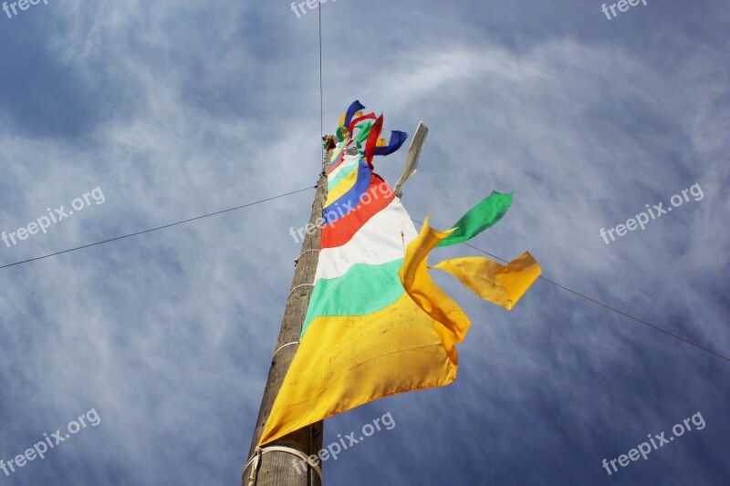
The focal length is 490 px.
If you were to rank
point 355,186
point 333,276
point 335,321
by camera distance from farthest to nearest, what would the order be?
point 355,186, point 333,276, point 335,321

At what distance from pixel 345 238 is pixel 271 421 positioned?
238cm

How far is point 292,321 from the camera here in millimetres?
3719

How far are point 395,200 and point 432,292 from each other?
2.24 metres

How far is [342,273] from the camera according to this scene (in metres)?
4.22

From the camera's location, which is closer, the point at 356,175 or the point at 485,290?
the point at 485,290

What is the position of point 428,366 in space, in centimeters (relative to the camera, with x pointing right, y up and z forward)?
(40, -78, 309)

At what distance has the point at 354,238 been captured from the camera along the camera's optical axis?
480 centimetres

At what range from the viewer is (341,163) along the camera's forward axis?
23.6 ft

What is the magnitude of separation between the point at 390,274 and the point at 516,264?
1.26 meters

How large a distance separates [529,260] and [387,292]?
114cm

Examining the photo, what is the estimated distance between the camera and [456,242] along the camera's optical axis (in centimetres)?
346

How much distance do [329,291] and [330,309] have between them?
290 millimetres

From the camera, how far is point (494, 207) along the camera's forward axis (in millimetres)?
3572

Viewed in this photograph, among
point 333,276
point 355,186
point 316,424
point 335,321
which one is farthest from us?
point 355,186

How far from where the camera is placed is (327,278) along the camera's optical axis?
4.15 meters

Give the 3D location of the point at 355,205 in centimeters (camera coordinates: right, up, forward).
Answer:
(-11, 42, 544)

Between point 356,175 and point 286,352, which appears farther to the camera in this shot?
point 356,175

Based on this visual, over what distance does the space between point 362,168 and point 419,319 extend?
2.90m

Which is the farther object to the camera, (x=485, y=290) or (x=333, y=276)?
(x=333, y=276)

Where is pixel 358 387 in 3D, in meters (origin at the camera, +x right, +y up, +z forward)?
(-0.04, -0.86, 2.89)

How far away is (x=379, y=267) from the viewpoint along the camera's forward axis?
4.30 m

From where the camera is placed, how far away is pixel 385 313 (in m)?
3.52
